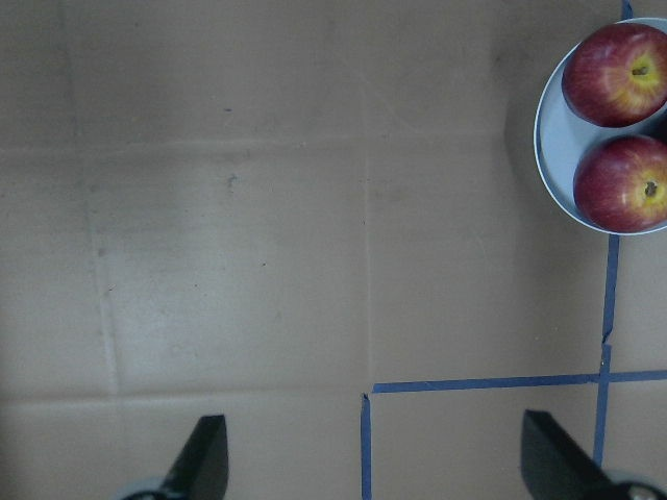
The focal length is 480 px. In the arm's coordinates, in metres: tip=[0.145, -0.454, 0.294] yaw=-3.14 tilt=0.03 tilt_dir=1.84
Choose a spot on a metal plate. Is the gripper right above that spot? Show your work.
Metal plate: at (552, 146)
Where the gripper would land: (347, 275)
Error right in the picture ≈ 0.184 m
Error up in the picture ≈ 0.116 m
Picture right, in the arm's axes = (cos(yaw), sin(yaw)) = (cos(-3.14), sin(-3.14)) = (-1.000, -0.002)
Picture up, in the arm's axes = (-sin(yaw), cos(yaw)) = (0.002, -1.000)
Move = error right × picture right + error up × picture up = 0.184 × (-1.000, -0.002) + 0.116 × (0.002, -1.000) = (-0.184, -0.116) m
Goal = tip + move = (0.145, -0.454) + (-0.184, -0.116) = (-0.039, -0.570) m
Length of the move = √((-0.184)² + (-0.116)²) = 0.218 m
Lined up (within 0.02 m)? 0.218 ≥ 0.02, so no
